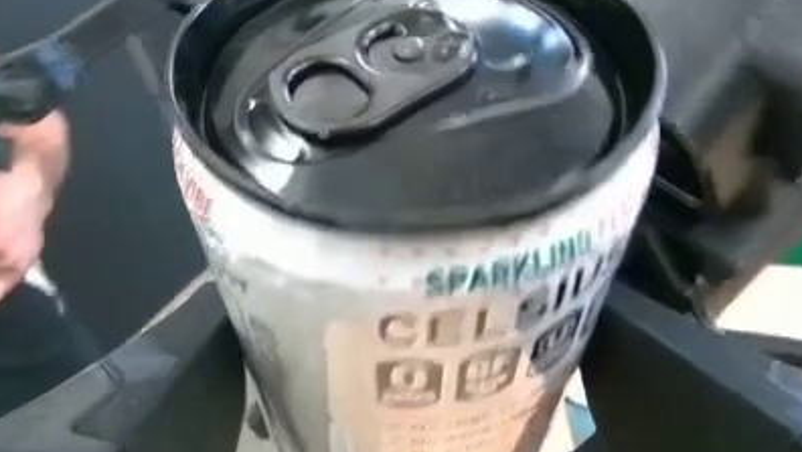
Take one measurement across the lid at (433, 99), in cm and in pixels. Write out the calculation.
True size ≈ 4.8 cm
Opposite edges: (207, 106), (620, 94)
Apparent size = √((620 − 207)² + (106 − 94)²) = 413 px
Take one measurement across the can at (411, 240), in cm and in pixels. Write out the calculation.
True size ≈ 5.2 cm
Opposite edges: (229, 309), (657, 149)
Apparent size = √((657 − 229)² + (309 − 149)²) = 457 px
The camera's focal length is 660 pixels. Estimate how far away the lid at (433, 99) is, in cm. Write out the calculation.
Distance = focal length × true size / apparent size = 660 × 4.8 / 413 = 7.7 cm
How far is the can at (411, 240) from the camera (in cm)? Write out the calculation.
Distance = focal length × true size / apparent size = 660 × 5.2 / 457 = 7.5 cm
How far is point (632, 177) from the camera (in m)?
0.07
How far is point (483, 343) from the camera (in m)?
0.07
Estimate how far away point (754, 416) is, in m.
0.07
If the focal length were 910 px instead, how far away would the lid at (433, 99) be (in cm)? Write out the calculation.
Distance = focal length × true size / apparent size = 910 × 4.8 / 413 = 10.6 cm
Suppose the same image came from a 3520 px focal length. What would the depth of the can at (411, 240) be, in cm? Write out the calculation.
Distance = focal length × true size / apparent size = 3520 × 5.2 / 457 = 40.1 cm
